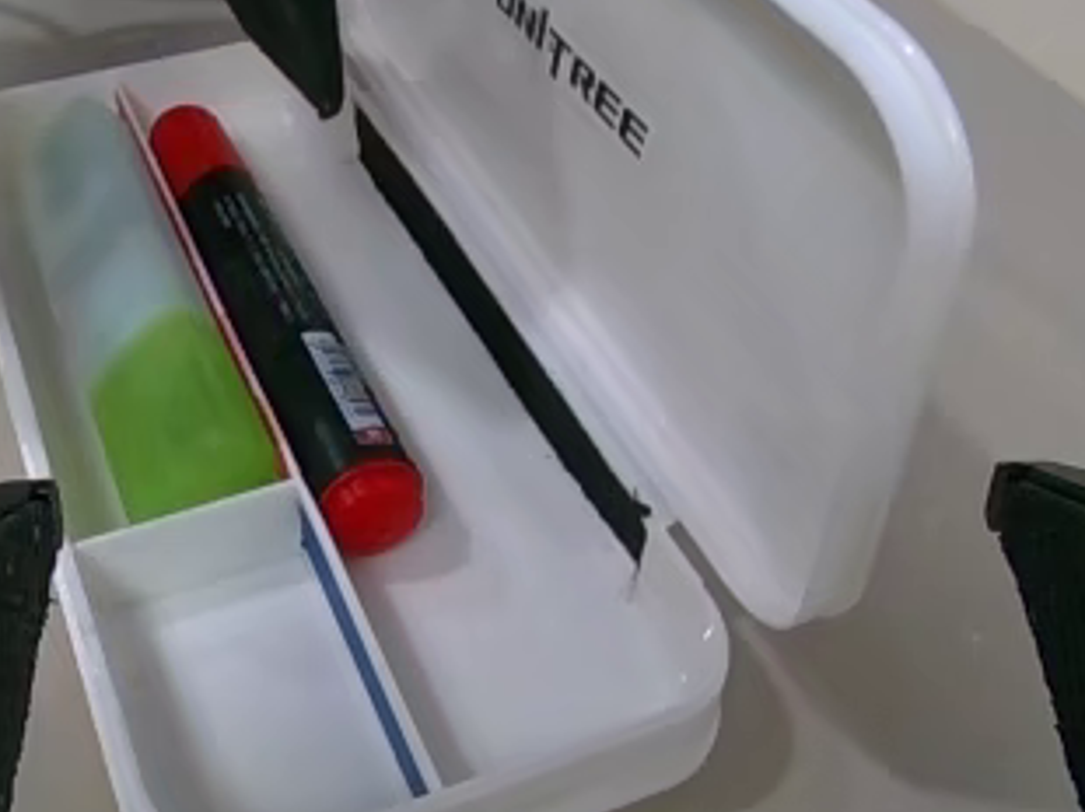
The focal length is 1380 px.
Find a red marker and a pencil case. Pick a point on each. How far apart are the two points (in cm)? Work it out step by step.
Red marker: pixel (281, 330), depth ≈ 23.4 cm
Pencil case: pixel (474, 449), depth ≈ 23.7 cm
Offset across the image ≈ 3.8 cm
Depth offset = 23.7 − 23.4 = 0.3 cm
Distance = √(offset across the image² + depth offset²) = √(3.8² + 0.3²) = 3.8 cm
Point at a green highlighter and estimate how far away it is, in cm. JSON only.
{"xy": [120, 330], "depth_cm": 23.4}
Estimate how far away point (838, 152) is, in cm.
14.8
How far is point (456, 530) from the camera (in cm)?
22.5
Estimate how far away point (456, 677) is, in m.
0.203
